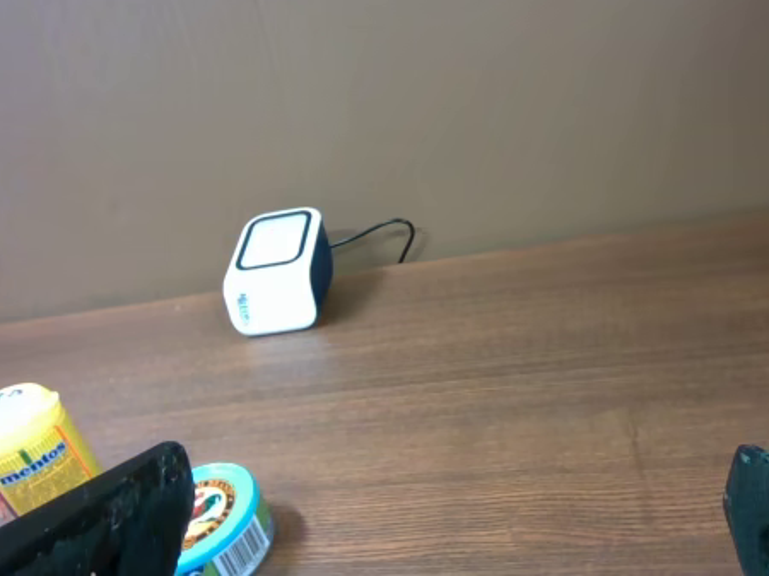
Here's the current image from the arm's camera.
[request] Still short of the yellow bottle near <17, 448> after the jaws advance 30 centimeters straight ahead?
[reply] no
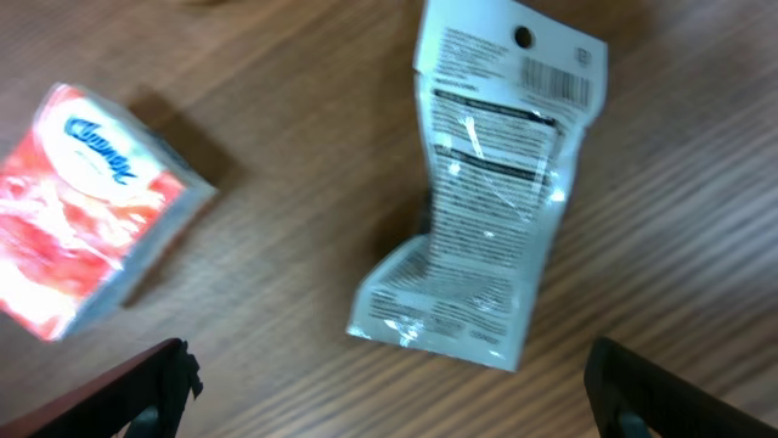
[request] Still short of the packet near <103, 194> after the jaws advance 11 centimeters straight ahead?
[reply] no
